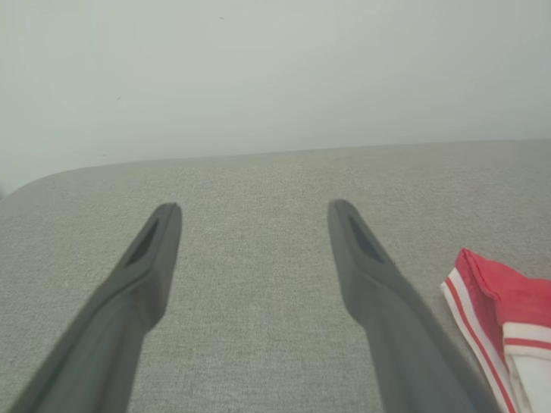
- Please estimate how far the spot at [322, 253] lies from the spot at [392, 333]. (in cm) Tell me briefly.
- Going straight from the spot at [322, 253] to the spot at [392, 333] covers 23.6 cm.
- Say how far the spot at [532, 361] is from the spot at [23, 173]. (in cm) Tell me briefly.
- From the spot at [532, 361] to the spot at [23, 173] it is 90.0 cm.
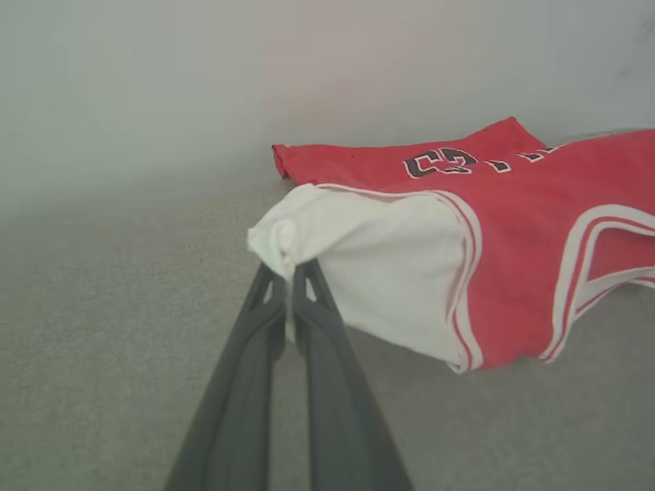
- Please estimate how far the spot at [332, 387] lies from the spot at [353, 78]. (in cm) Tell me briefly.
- Going straight from the spot at [332, 387] to the spot at [353, 78] covers 45.1 cm.
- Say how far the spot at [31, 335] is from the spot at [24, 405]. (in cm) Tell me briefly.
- From the spot at [31, 335] to the spot at [24, 405] it is 5.0 cm.
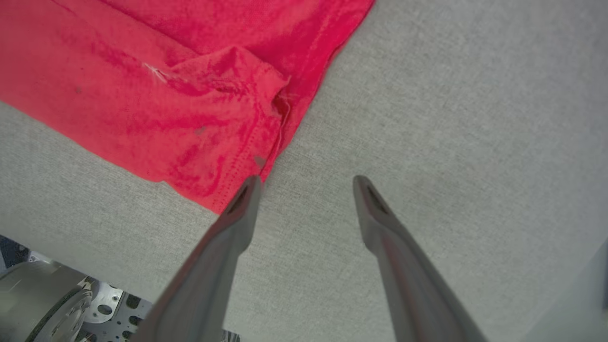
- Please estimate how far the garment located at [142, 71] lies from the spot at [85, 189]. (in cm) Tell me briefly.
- Going straight from the garment located at [142, 71] to the spot at [85, 189] covers 9.2 cm.
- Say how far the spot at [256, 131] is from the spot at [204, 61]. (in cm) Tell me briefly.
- From the spot at [256, 131] to the spot at [204, 61] it is 4.7 cm.
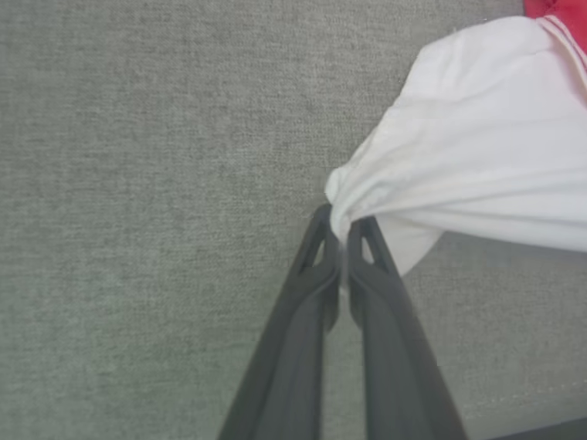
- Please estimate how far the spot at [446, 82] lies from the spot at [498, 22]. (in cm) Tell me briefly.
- Going straight from the spot at [446, 82] to the spot at [498, 22] covers 4.3 cm.
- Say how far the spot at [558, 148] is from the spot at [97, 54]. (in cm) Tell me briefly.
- From the spot at [558, 148] to the spot at [97, 54] it is 17.8 cm.
